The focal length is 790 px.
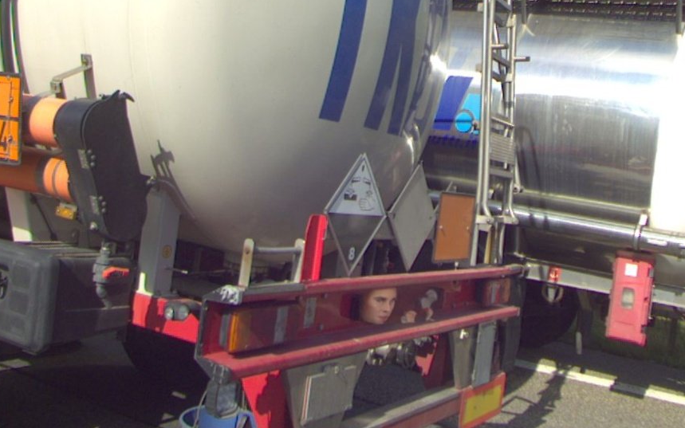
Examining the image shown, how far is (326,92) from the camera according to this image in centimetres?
292

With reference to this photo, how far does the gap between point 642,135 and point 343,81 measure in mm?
3437

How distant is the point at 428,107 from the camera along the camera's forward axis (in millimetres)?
3480

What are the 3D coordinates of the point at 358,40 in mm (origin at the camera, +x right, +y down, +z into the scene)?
(61, -633, 2942)

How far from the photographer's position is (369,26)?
2966 millimetres

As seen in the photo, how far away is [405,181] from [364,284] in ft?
3.84

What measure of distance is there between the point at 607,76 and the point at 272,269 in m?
3.41

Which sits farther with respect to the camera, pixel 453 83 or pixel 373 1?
pixel 453 83

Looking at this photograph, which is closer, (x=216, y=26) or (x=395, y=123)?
(x=216, y=26)

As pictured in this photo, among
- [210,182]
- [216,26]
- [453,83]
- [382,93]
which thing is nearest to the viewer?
[216,26]

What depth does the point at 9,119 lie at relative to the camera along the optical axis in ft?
8.42

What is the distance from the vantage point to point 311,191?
3.07 metres

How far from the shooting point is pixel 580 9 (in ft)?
21.0

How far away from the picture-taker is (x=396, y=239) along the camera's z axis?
291cm

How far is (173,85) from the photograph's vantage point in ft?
8.83

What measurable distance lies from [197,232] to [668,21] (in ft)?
14.6

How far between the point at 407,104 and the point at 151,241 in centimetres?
119

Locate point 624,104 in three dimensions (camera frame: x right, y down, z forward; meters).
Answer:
(2.05, -0.77, 5.64)

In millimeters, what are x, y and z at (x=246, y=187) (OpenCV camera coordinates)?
(-356, -95, 2913)

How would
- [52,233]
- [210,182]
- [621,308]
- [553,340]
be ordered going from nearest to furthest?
[210,182]
[52,233]
[621,308]
[553,340]

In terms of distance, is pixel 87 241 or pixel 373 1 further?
pixel 87 241

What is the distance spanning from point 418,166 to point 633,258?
9.24ft

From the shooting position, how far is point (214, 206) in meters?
2.97
